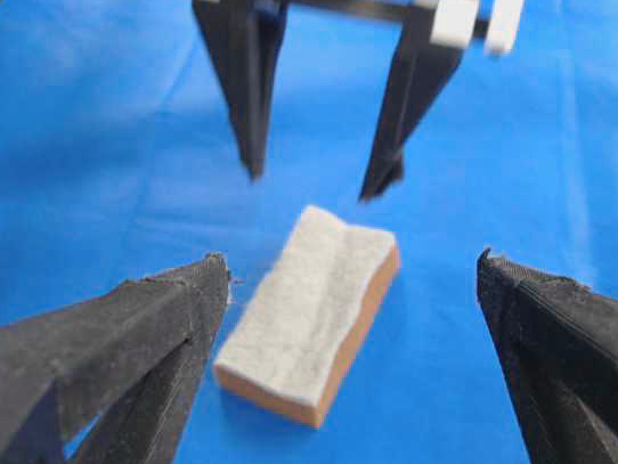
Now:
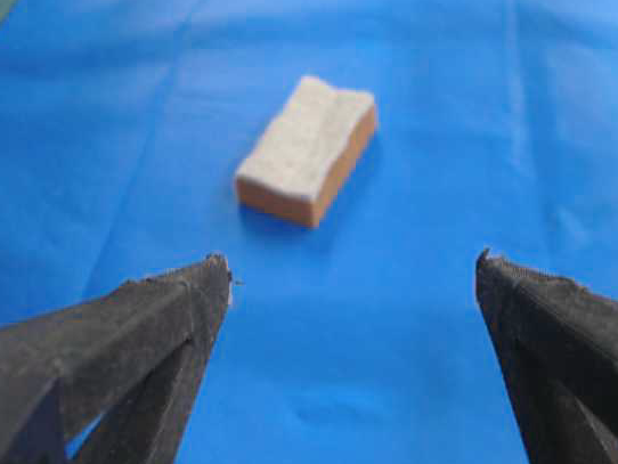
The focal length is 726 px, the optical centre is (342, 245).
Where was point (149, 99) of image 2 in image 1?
[111, 215]
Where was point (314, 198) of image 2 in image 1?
[316, 400]
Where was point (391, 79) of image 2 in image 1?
[420, 179]
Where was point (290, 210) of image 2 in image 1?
[286, 408]
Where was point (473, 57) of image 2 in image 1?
[524, 144]
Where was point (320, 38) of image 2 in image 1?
[329, 117]
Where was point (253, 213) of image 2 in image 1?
[239, 402]
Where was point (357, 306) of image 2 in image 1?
out of view
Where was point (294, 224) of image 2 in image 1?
[293, 420]
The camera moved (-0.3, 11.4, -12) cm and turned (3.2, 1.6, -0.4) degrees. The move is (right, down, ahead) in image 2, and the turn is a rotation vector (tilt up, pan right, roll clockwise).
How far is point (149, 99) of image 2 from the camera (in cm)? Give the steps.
In image 1: (111, 215)
Lens distortion: small
Corrected for the turn = (111, 215) rotated by (-3.2, -1.6, 0.4) degrees = (89, 254)
Parallax in y = 254 - 99 = 155 px
Pixels from centre = 254 - 245 = 9 px
Depth = (focal length · move down - pixels from centre · move ahead) / parallax = (726 · 11.4 - 9 · (-12)) / 155 = (8276.4 - (-108)) / 155 = 8384.4 / 155 = 54.1 cm
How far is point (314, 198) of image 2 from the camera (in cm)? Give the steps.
In image 1: (316, 400)
Lens distortion: small
Corrected for the turn = (316, 400) rotated by (-3.2, -1.6, 0.4) degrees = (294, 443)
Parallax in y = 443 - 198 = 245 px
Pixels from centre = 443 - 245 = 198 px
Depth = (focal length · move down - pixels from centre · move ahead) / parallax = (726 · 11.4 - 198 · (-12)) / 245 = (8276.4 - (-2376)) / 245 = 10652.4 / 245 = 43.5 cm
